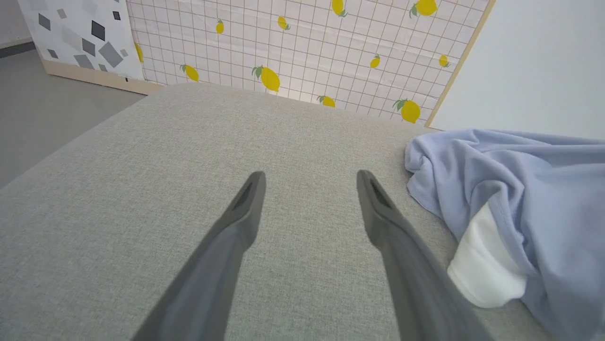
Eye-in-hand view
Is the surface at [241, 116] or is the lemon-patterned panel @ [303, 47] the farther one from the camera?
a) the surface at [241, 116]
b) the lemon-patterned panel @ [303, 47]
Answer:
b
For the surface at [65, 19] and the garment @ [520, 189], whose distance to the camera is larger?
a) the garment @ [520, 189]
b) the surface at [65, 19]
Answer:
b
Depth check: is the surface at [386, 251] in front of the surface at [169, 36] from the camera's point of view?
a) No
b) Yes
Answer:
b
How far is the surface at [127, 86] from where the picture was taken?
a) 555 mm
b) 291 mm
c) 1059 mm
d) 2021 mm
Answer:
c
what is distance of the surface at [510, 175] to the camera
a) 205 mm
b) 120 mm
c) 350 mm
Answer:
a
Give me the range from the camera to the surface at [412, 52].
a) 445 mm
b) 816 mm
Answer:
b
